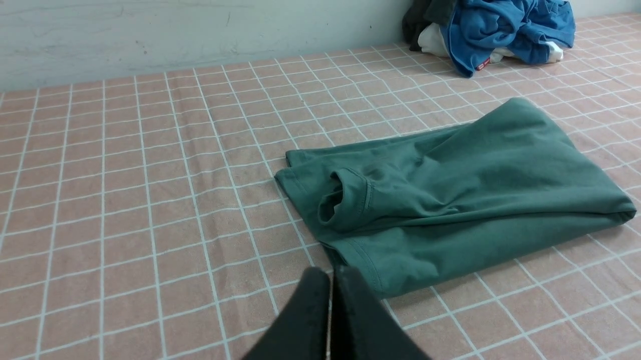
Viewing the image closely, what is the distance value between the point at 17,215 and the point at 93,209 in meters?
0.076

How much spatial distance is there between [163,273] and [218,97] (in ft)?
1.151

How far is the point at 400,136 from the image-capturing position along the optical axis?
24.58 inches

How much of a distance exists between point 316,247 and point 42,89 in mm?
536

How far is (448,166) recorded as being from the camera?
0.525 meters

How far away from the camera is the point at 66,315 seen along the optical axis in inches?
15.25

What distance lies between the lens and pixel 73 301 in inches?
15.69

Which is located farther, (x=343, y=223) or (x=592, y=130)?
(x=592, y=130)

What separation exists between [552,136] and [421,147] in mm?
147

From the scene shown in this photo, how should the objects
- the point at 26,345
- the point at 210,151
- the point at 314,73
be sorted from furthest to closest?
1. the point at 314,73
2. the point at 210,151
3. the point at 26,345

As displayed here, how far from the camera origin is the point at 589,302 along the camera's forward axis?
41.1cm

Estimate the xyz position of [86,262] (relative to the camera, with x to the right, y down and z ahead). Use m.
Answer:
(-0.225, 0.074, 0.434)

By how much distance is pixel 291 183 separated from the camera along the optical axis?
0.524 m

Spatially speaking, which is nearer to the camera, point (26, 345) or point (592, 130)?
point (26, 345)

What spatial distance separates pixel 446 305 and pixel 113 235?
33.4 cm

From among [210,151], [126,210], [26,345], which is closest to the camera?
[26,345]

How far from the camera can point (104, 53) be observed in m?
0.730

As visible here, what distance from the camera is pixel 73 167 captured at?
1.807ft

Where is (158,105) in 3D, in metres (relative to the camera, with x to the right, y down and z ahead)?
(-0.243, -0.119, 0.672)

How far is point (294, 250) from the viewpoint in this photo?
45.2cm

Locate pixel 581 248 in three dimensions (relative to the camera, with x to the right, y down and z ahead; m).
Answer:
(0.264, 0.064, 0.465)

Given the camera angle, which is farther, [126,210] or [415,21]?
[415,21]
